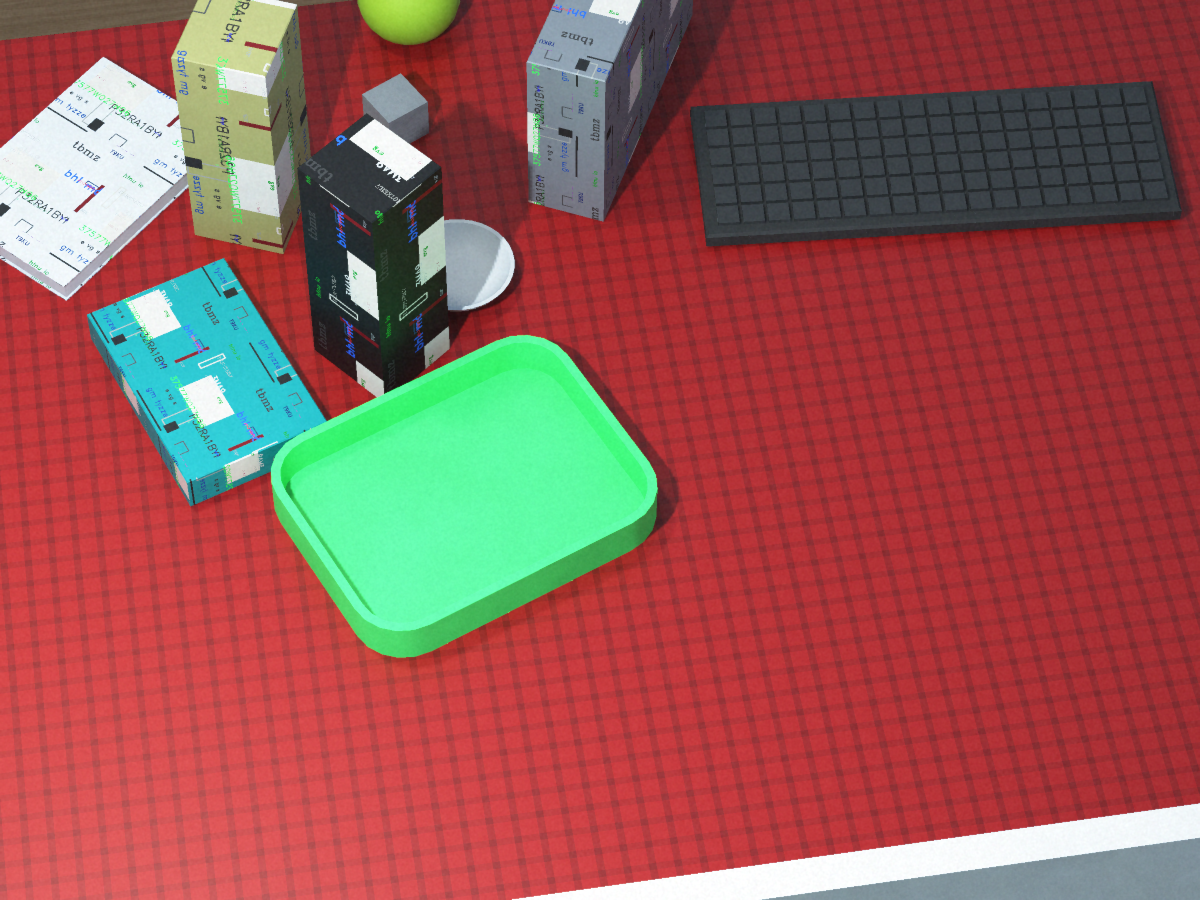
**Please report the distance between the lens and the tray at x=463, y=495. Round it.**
252 cm

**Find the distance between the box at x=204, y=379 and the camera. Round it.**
254 cm

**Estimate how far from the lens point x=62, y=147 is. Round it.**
269 cm

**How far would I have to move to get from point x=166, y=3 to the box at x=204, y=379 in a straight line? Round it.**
156 cm

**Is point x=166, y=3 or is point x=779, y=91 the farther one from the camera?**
point x=166, y=3

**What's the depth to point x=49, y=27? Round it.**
399 cm

